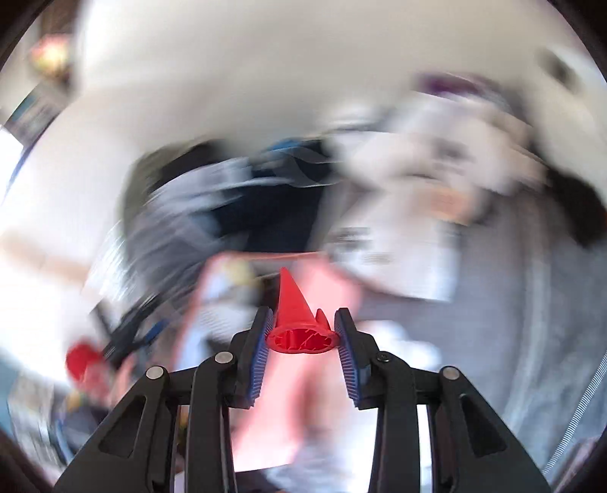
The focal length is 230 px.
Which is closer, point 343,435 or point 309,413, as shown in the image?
point 343,435

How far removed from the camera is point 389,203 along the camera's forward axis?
0.374m

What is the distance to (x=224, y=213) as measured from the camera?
68.2 cm

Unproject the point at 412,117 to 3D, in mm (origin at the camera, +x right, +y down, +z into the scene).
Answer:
(245, -294, 408)

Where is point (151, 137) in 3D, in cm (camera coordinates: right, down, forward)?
(-84.2, -65.1, 101.0)

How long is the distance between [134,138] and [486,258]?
1.661 m

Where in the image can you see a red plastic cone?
(290, 303)

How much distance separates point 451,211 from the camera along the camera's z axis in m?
0.303

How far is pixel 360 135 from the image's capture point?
18.73 inches

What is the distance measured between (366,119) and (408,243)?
0.426 metres

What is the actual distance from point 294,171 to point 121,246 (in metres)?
1.175

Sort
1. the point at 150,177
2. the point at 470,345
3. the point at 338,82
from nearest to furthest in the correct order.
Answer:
the point at 470,345
the point at 338,82
the point at 150,177

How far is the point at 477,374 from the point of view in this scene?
0.606ft

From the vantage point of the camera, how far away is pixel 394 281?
1.047 feet

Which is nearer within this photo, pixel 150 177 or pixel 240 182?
pixel 240 182

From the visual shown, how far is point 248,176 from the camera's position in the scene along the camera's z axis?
615 mm

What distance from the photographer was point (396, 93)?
0.516 meters
